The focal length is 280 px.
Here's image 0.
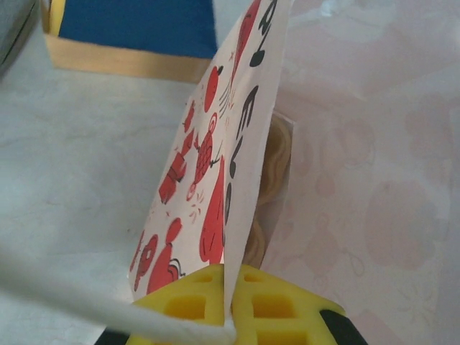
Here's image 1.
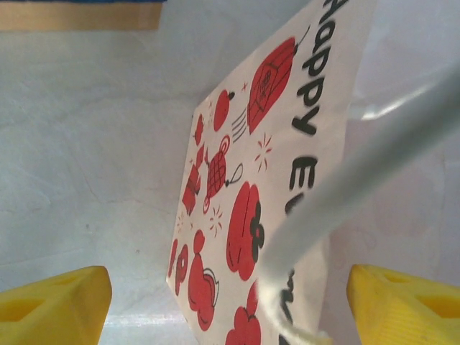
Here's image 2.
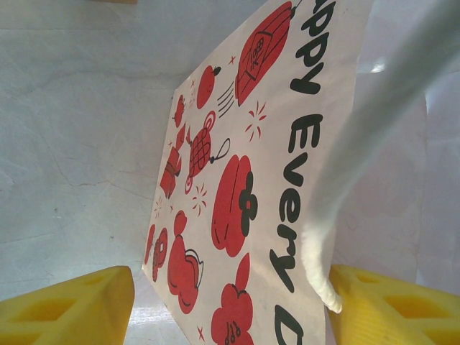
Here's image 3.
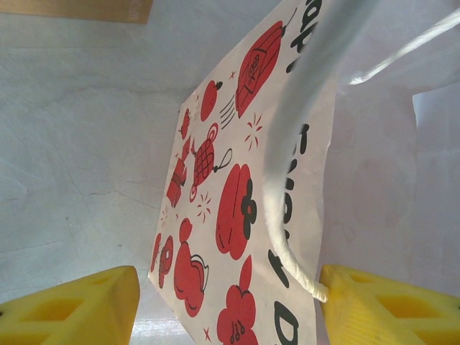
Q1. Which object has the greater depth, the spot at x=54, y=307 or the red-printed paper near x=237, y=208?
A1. The red-printed paper near x=237, y=208.

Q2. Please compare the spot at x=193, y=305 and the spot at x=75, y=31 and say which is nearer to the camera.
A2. The spot at x=193, y=305.

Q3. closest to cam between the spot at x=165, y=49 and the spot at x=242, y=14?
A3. The spot at x=165, y=49.

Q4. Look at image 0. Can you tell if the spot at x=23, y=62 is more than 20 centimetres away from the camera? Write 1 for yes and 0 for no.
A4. 1

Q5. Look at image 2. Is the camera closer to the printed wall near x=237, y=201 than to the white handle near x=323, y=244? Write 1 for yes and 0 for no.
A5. 0

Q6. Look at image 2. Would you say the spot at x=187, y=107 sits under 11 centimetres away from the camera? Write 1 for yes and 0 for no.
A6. 0

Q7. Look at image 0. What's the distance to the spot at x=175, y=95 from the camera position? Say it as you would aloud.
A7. Forty-one centimetres.

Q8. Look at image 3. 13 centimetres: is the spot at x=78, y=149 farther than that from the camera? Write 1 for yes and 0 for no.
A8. 1

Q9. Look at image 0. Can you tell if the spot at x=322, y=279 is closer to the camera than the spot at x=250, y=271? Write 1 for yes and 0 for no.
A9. 0

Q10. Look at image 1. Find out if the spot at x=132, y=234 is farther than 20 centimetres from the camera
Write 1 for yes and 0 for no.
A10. 1

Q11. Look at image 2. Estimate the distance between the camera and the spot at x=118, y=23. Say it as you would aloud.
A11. Thirty-one centimetres.

